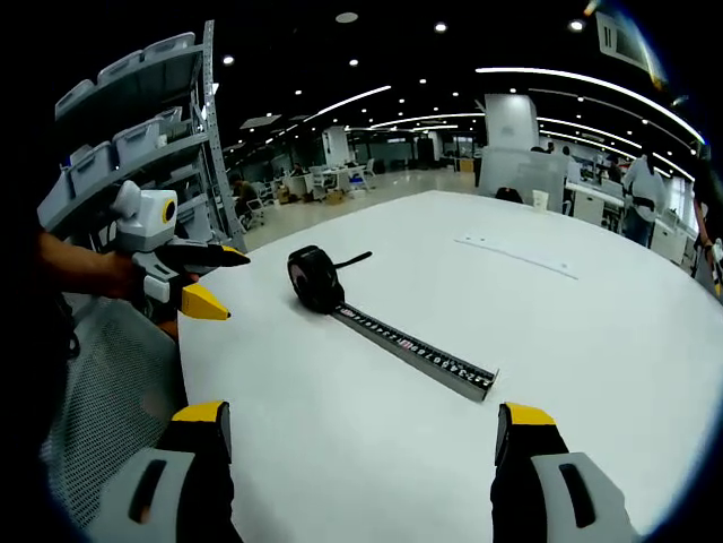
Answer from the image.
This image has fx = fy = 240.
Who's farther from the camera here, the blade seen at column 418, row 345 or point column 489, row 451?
The blade seen at column 418, row 345.
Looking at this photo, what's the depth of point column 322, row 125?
194.3in.
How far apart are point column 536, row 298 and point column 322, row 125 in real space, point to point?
250.5in.
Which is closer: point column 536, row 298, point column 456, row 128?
Point column 536, row 298.
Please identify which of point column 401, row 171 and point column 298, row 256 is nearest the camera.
Point column 298, row 256.
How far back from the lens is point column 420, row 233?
22.1in.
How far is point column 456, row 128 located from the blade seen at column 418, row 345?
249.3in.
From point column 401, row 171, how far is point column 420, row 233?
211.9in.
